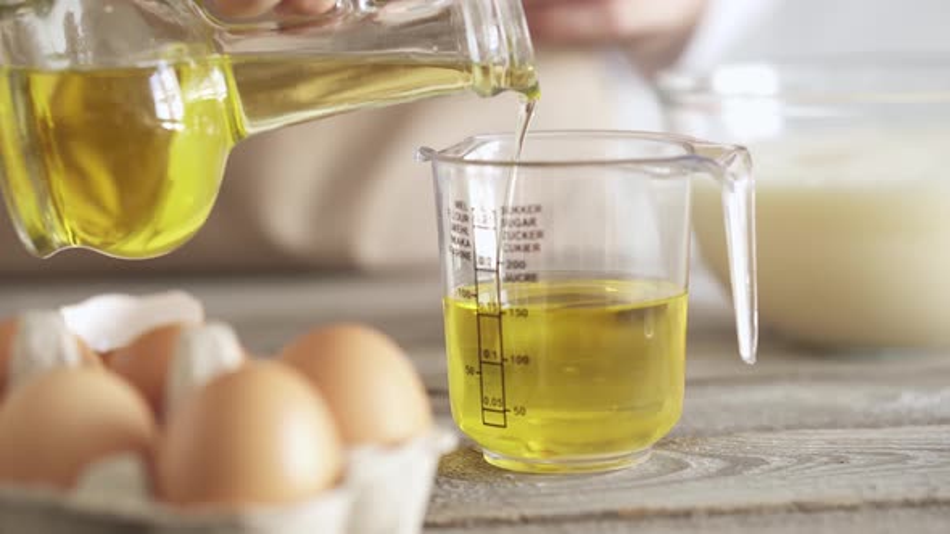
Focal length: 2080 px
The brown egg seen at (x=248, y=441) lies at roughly 47.5 cm from the camera.
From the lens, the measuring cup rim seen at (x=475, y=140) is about 63.8 cm away.
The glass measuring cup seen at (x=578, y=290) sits 60.0 cm from the camera.
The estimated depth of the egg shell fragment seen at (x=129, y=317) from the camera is 62.0 cm.
